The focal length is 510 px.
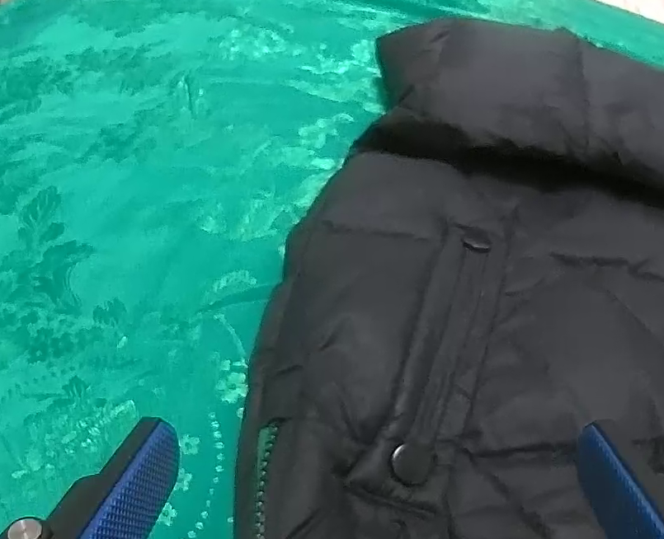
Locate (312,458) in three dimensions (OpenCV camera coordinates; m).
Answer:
(-0.006, 0.054, 0.140)

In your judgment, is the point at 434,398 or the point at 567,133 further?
the point at 567,133

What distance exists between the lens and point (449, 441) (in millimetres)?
156

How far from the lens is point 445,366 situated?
0.565 feet

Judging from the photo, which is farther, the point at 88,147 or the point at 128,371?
the point at 88,147

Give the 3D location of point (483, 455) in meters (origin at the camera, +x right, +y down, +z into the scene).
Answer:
(0.048, 0.060, 0.152)

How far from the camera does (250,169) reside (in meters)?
0.31

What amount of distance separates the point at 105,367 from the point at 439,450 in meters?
0.14

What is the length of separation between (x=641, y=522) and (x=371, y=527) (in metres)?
0.09

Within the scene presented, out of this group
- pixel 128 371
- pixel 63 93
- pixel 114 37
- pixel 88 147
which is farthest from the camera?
pixel 114 37

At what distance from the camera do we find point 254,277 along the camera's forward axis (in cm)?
23.7

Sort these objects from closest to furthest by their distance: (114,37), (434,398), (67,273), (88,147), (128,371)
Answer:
(434,398), (128,371), (67,273), (88,147), (114,37)

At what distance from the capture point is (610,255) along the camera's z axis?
21.5cm

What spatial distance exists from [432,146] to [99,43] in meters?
0.39

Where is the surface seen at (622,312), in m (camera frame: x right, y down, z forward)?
(0.121, 0.018, 0.188)

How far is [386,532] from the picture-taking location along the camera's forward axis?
13.6cm

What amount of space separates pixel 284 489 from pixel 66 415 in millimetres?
106

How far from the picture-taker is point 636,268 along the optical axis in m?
0.21

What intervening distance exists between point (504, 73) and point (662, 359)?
0.666 ft

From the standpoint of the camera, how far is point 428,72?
0.30 m

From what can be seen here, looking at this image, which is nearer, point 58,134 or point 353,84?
point 58,134

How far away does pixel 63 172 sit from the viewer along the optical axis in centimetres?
29.7

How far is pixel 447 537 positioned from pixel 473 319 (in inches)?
3.25
